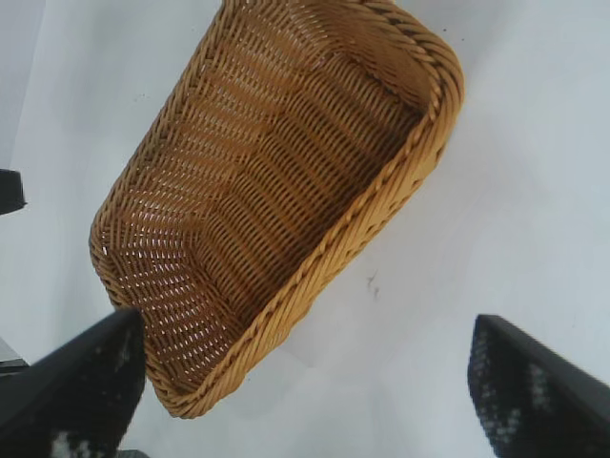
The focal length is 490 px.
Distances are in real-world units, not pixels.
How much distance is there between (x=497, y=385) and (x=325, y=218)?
0.840 feet

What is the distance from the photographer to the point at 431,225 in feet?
1.043

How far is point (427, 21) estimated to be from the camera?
340 mm

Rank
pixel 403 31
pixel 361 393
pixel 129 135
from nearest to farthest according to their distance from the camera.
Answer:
1. pixel 403 31
2. pixel 361 393
3. pixel 129 135

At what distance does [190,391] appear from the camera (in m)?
0.319

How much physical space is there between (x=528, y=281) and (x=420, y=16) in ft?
0.633

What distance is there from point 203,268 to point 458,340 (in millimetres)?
220

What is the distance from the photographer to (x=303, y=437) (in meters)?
0.346

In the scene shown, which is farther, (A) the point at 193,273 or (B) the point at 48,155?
(B) the point at 48,155

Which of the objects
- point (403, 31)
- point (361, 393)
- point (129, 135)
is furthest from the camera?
point (129, 135)

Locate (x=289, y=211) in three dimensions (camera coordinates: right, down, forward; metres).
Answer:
(-0.015, -0.005, 0.376)

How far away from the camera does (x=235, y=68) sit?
0.357 metres

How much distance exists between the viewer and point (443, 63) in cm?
24.3

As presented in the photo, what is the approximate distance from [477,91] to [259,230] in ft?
0.619

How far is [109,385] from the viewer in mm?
99

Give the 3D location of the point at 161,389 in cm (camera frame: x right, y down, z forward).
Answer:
(-9.6, 11.2, 32.1)

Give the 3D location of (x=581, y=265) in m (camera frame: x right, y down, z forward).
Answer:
(0.149, 0.026, 0.269)

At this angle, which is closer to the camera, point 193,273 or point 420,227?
point 420,227

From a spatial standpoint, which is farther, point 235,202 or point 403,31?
point 235,202

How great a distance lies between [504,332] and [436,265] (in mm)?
208

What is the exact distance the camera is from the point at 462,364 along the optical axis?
0.295 m

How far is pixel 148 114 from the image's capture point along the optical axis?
494mm

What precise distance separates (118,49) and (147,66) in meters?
0.059
